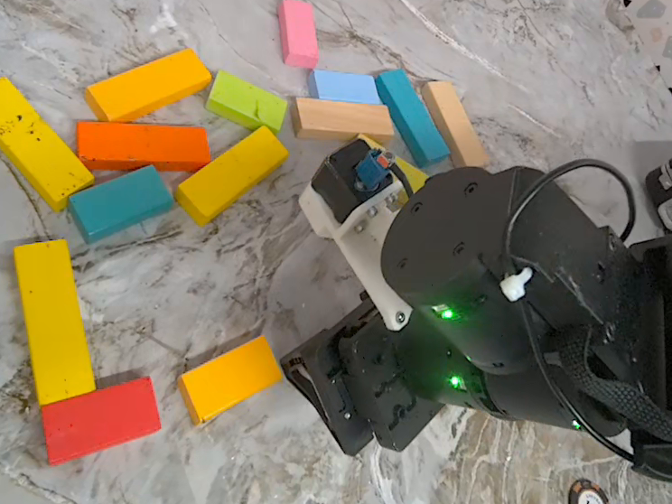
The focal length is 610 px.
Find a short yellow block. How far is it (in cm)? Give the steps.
Position in the image: (227, 380)
Edge pixels: (185, 402), (275, 358)
Size in pixels = sqrt((275 - 185)^2 + (402 - 358)^2) = 100 px
True size ≈ 6.2 cm
Distance from the camera = focal length * true size / size in pixels = 610 * 6.2 / 100 = 37.8 cm
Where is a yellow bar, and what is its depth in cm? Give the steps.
Position in the image: (167, 79)
Edge pixels: (93, 110), (204, 66)
Size in pixels = sqrt((204 - 93)^2 + (110 - 66)^2) = 119 px
True size ≈ 8.9 cm
Distance from the camera = focal length * true size / size in pixels = 610 * 8.9 / 119 = 45.6 cm
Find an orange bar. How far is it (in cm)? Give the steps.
Position in the image: (118, 147)
Edge pixels: (76, 146), (208, 147)
Size in pixels = sqrt((208 - 76)^2 + (147 - 146)^2) = 132 px
True size ≈ 8.8 cm
Distance from the camera = focal length * true size / size in pixels = 610 * 8.8 / 132 = 40.7 cm
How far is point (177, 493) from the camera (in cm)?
35.3
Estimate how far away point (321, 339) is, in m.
0.332
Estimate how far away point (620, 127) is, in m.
0.688
